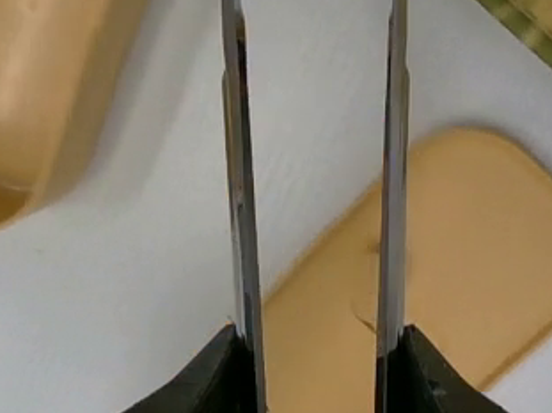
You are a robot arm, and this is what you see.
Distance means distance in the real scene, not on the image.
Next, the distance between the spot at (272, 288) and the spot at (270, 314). 1.2 cm
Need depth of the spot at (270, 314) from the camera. 32.4 cm
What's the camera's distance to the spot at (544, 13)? 26.4 cm
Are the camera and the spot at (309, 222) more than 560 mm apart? No
